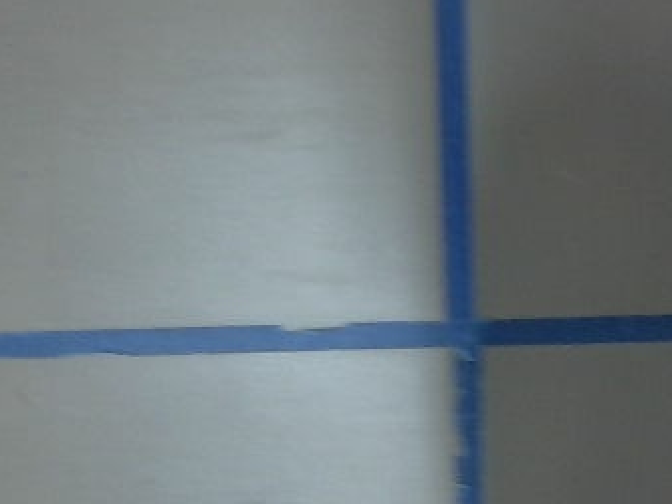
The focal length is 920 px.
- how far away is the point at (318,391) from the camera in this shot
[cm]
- Around 32.5 cm.
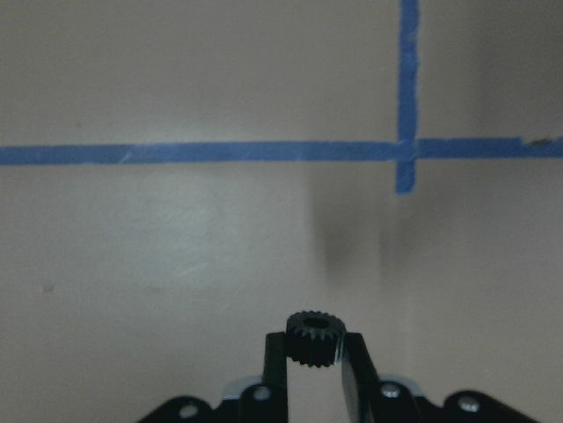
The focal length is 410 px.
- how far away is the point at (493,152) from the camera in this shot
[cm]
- Around 19.5 cm.
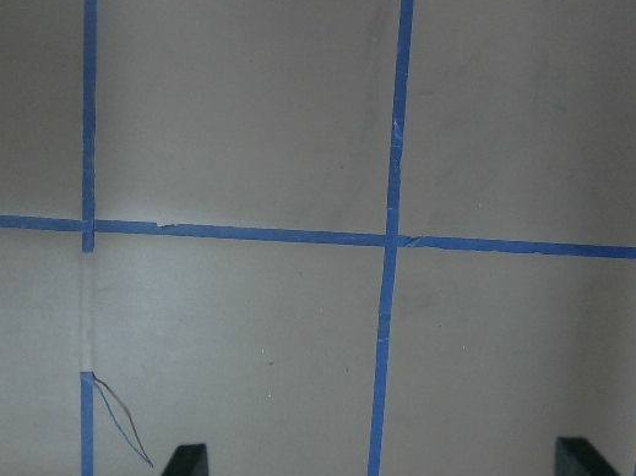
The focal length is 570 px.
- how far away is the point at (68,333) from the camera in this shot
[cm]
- Around 47.4 cm.
